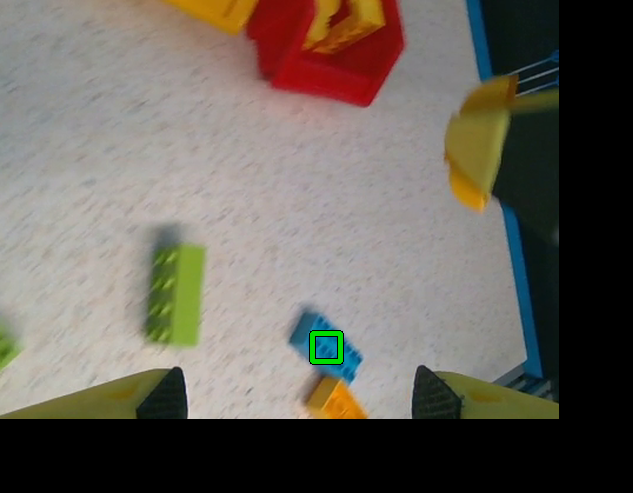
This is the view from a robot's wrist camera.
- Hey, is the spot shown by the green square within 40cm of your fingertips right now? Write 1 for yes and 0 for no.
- 1
